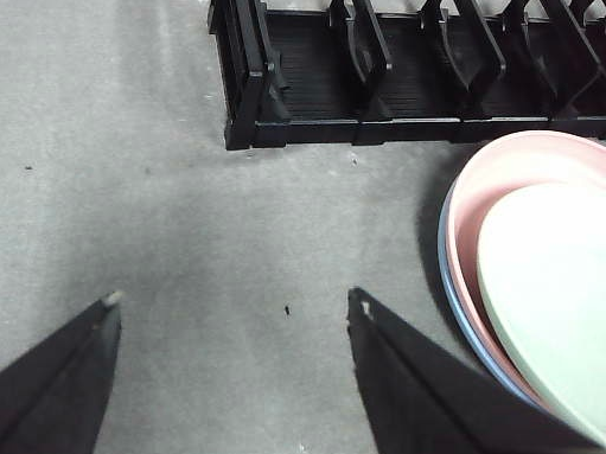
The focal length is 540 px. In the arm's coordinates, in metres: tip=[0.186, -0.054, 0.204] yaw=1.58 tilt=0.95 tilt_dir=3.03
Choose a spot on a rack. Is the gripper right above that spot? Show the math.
Rack: at (346, 71)
Where the gripper would land: (180, 436)
Offset right in the image ≈ 0.112 m
Offset up in the image ≈ 0.251 m
Image right, in the arm's axes = (cos(yaw), sin(yaw)) = (cos(1.58), sin(1.58)) = (-0.009, 1.000)
Image up, in the arm's axes = (-sin(yaw), cos(yaw)) = (-1.000, -0.009)
Move = offset right × image right + offset up × image up = 0.112 × (-0.009, 1.000) + 0.251 × (-1.000, -0.009) = (-0.252, 0.110) m
Goal = tip + move = (0.186, -0.054) + (-0.252, 0.110) = (-0.066, 0.056) m
Distance to move = √((-0.252)² + 0.110²) = 0.275 m
Lined up (within 0.02 m)? 0.275 ≥ 0.02, so no
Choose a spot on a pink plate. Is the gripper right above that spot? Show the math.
Pink plate: at (517, 160)
Where the gripper would land: (180, 436)
Offset right in the image ≈ 0.226 m
Offset up in the image ≈ 0.176 m
Image right, in the arm's axes = (cos(yaw), sin(yaw)) = (cos(1.58), sin(1.58)) = (-0.009, 1.000)
Image up, in the arm's axes = (-sin(yaw), cos(yaw)) = (-1.000, -0.009)
Move = offset right × image right + offset up × image up = 0.226 × (-0.009, 1.000) + 0.176 × (-1.000, -0.009) = (-0.178, 0.224) m
Goal = tip + move = (0.186, -0.054) + (-0.178, 0.224) = (0.008, 0.170) m
Distance to move = √((-0.178)² + 0.224²) = 0.286 m
Lined up (within 0.02 m)? 0.286 ≥ 0.02, so no
